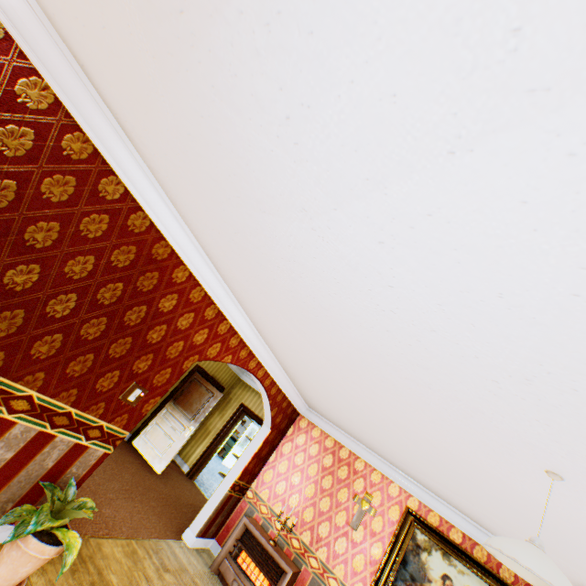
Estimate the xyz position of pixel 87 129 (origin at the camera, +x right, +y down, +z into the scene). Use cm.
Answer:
(-156, -124, 222)

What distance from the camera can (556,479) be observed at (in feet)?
6.69

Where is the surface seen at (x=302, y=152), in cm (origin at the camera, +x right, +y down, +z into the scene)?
(4, -65, 135)

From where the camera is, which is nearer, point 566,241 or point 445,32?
point 445,32

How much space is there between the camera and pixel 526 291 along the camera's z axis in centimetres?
116

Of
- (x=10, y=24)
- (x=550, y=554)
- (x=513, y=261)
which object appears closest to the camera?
(x=513, y=261)

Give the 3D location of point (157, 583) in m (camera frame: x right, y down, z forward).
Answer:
(-1.75, 3.75, 3.78)

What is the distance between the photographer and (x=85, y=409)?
9.68ft

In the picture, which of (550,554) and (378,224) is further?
(550,554)

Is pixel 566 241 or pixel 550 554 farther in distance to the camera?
pixel 550 554

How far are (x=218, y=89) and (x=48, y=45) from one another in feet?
4.91

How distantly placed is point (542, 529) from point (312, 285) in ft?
11.8

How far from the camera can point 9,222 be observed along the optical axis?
82.4 inches

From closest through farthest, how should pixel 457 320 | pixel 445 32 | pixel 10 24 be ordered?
pixel 445 32, pixel 457 320, pixel 10 24

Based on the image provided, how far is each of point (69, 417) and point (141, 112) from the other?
2826mm

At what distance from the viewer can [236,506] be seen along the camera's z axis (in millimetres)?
5953

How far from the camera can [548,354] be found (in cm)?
132

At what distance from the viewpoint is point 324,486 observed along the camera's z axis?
18.9 ft

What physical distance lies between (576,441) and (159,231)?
3514 mm

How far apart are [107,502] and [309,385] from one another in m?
3.58

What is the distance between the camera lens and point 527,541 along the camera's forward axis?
188 centimetres

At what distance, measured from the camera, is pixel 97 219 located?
98.3 inches

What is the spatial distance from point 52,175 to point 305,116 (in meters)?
2.10
